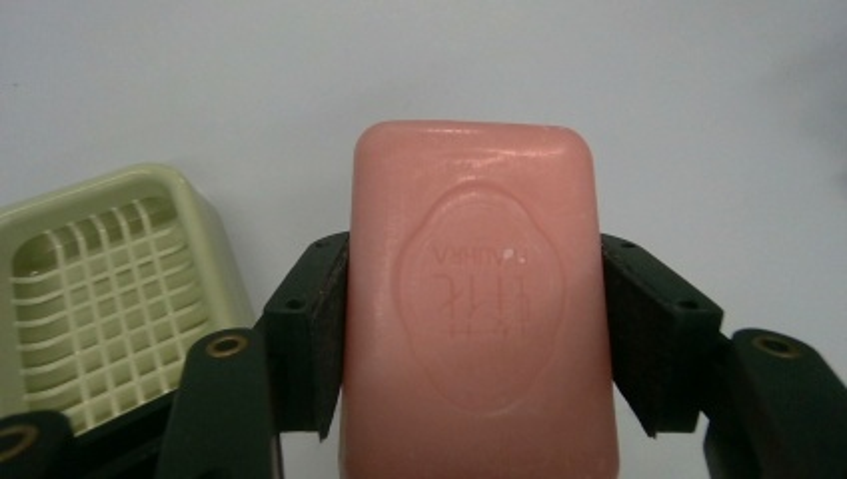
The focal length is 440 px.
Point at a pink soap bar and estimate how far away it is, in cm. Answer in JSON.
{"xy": [478, 372], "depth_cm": 7.3}
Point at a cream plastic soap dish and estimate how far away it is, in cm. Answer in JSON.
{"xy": [122, 286], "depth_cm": 17.8}
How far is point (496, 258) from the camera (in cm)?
7.7
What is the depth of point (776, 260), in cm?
21.8
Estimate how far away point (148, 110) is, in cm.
23.4
